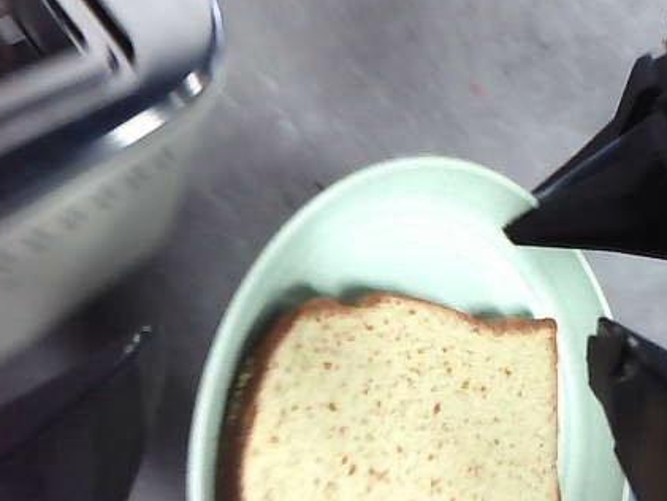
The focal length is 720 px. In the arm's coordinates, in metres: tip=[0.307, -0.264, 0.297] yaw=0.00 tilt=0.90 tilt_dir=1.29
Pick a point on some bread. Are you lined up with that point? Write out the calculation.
Bread: at (407, 454)
Going straight down, the gripper lands at: (266, 443)
Error right in the image ≈ 0.049 m
Error up in the image ≈ 0.000 m
Image right, in the arm's axes = (cos(yaw), sin(yaw)) = (cos(0.00), sin(0.00)) = (1.000, 0.000)
Image up, in the arm's axes = (-sin(yaw), cos(yaw)) = (0.000, 1.000)
Move = error right × image right + error up × image up = 0.049 × (1.000, 0.000) + 0.000 × (0.000, 1.000) = (0.049, 0.000) m
New position = tip + move = (0.307, -0.264) + (0.049, 0.000) = (0.356, -0.264) m
Distance to move = √(0.049² + 0.000²) = 0.049 m
Lined up (within 0.02 m)? 0.049 ≥ 0.02, so no
